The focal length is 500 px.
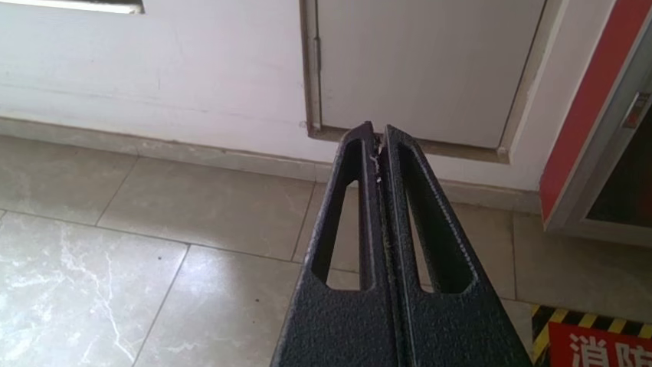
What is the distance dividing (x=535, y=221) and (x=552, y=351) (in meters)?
0.379

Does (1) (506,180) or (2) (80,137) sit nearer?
(1) (506,180)

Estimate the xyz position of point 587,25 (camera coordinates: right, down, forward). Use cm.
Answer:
(54.1, -32.6, 100.3)

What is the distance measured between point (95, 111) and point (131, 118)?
12.1 centimetres

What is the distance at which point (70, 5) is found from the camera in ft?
4.086

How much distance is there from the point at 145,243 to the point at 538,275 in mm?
1072

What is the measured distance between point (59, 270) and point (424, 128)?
105.3cm

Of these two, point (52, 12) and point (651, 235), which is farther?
point (52, 12)

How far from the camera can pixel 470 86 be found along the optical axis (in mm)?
1212

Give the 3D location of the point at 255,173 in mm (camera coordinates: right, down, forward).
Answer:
(-217, -32, 1558)

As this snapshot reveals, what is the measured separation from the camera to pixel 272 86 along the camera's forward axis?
1.300m

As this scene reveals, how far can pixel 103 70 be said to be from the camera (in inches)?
54.51

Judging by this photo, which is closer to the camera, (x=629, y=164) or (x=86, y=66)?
(x=629, y=164)

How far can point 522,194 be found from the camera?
4.603ft

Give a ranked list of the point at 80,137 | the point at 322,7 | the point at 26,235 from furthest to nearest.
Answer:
1. the point at 80,137
2. the point at 26,235
3. the point at 322,7

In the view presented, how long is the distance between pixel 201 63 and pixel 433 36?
592mm

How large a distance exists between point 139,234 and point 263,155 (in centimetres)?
41.9

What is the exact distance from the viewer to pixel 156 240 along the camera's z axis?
1411 mm

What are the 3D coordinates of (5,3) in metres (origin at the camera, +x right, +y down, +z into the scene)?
(-0.829, -0.467, 1.281)

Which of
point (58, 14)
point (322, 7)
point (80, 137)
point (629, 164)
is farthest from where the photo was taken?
point (80, 137)

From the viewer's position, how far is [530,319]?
4.059ft

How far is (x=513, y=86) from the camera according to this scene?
46.91 inches

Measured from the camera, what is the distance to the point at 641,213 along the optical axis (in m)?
1.118
